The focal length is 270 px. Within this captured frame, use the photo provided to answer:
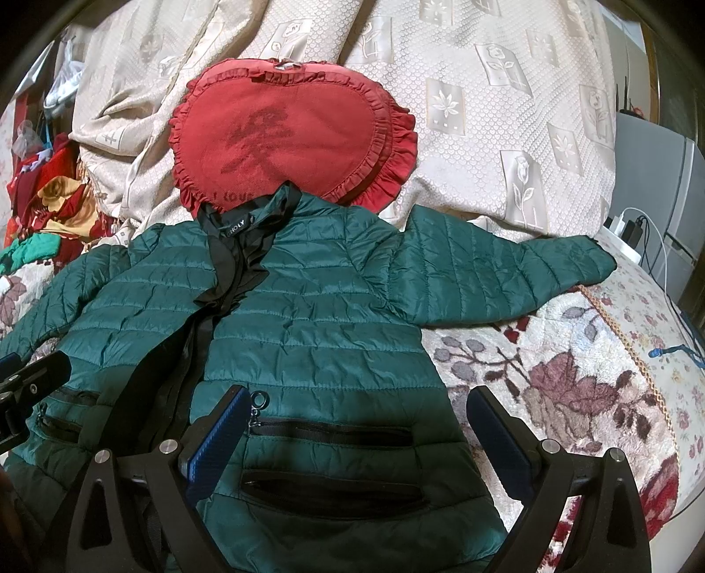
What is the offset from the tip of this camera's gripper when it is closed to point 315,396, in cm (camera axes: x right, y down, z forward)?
(-3.0, 2.4, 5.9)

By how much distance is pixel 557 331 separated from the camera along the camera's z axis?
0.964 feet

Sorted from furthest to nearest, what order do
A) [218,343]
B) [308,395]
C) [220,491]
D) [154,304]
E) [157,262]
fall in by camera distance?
[157,262] > [154,304] > [218,343] > [308,395] > [220,491]

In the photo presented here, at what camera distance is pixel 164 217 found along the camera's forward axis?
0.416 m

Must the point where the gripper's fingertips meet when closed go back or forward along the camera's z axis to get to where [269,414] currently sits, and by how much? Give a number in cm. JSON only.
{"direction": "forward", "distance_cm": 4.1}

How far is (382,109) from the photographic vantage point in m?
0.335

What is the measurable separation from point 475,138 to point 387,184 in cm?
21.4

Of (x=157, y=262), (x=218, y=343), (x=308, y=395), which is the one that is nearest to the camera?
(x=308, y=395)

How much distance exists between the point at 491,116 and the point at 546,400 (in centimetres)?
52.1

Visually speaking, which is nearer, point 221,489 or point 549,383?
point 221,489

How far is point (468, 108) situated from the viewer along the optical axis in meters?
0.399

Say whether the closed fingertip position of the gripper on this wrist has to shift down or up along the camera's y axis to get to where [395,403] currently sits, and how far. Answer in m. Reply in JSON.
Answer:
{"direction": "down", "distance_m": 0.031}

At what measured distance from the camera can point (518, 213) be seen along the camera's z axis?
1.316 ft

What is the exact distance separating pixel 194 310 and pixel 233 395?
0.219 metres

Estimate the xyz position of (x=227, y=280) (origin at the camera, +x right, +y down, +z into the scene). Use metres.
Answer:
(-0.161, -0.040, 0.313)

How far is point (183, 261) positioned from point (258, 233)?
0.123 meters

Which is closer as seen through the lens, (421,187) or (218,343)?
(218,343)

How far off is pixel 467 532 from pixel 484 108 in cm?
64.6

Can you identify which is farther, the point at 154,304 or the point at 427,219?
the point at 427,219

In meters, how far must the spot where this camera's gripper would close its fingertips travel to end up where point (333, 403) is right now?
0.065

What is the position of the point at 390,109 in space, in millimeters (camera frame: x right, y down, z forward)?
(57, -329, 350)

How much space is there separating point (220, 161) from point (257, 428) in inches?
15.45

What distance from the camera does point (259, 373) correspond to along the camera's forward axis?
0.197 m

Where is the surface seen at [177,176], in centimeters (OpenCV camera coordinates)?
(-34.1, -26.0, 39.2)

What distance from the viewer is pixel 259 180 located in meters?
0.365

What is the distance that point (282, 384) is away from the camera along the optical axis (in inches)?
7.63

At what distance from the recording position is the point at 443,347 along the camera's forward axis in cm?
29.1
